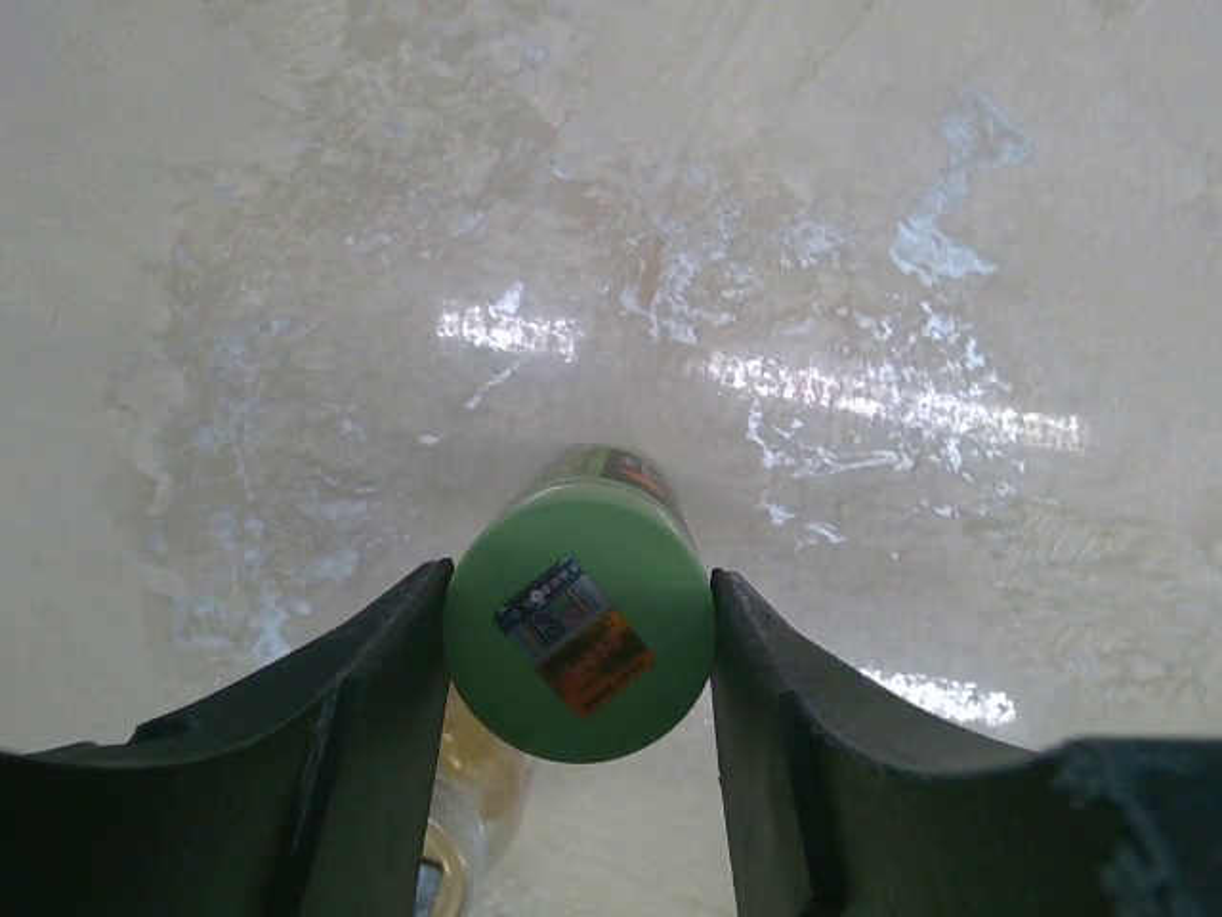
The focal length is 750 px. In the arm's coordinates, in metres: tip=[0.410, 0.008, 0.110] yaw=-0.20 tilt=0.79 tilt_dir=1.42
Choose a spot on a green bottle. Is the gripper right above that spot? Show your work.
Green bottle: at (579, 600)
Spot straight below the gripper: (582, 587)
Offset right in the image ≈ 0.001 m
Offset up in the image ≈ 0.002 m
Image right, in the arm's axes = (cos(yaw), sin(yaw)) = (cos(-0.20), sin(-0.20)) = (0.980, -0.199)
Image up, in the arm's axes = (-sin(yaw), cos(yaw)) = (0.199, 0.980)
Move = offset right × image right + offset up × image up = 0.001 × (0.980, -0.199) + 0.002 × (0.199, 0.980) = (0.001, 0.002) m
Target = tip + move = (0.410, 0.008) + (0.001, 0.002) = (0.411, 0.010) m
Distance to move = √(0.001² + 0.002²) = 0.002 m
Lined up (within 0.02 m)? 0.002 < 0.02, so yes
